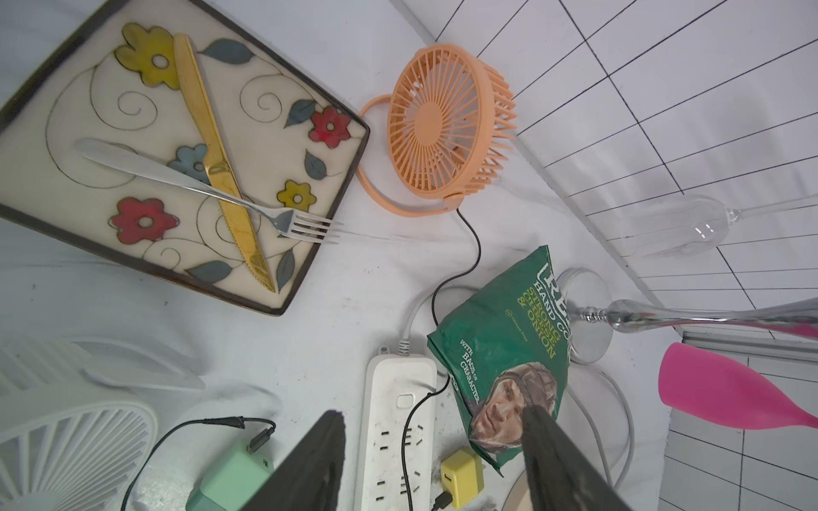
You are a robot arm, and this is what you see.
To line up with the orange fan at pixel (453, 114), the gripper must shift right.
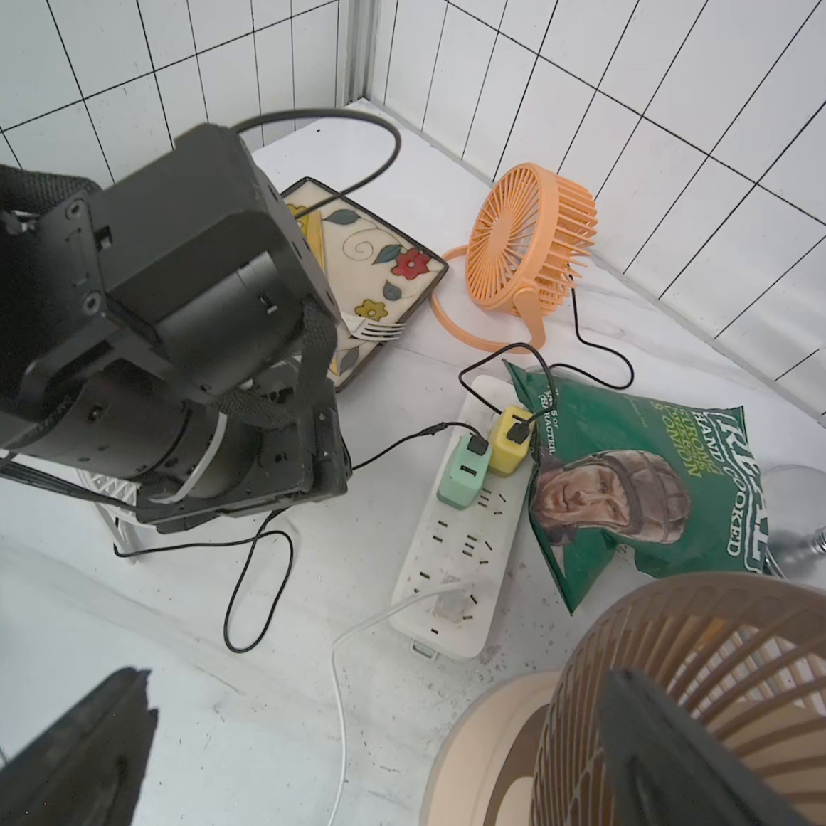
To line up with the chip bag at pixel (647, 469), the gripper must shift right.
